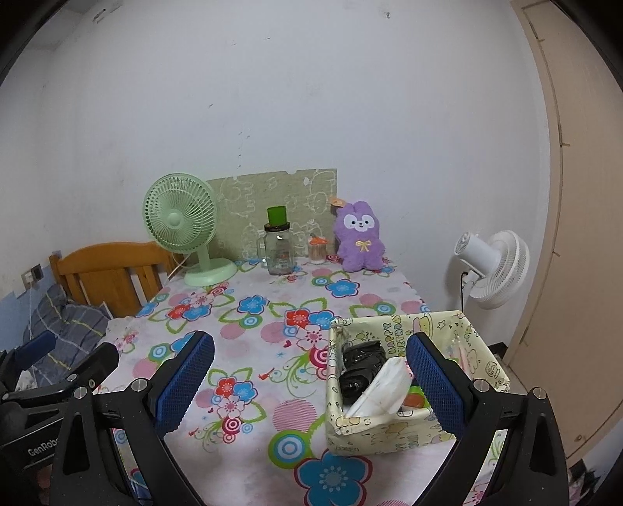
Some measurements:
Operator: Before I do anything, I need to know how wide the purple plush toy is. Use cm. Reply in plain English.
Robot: Close to 12.0 cm.
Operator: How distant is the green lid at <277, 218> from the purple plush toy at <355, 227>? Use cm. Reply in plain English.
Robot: Somewhere around 22.0 cm.
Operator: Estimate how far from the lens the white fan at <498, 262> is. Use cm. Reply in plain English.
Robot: 60.5 cm or so.
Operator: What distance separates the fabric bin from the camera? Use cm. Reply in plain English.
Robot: Estimated at 17.5 cm.
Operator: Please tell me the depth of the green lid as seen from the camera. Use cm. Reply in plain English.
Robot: About 62.6 cm from the camera.
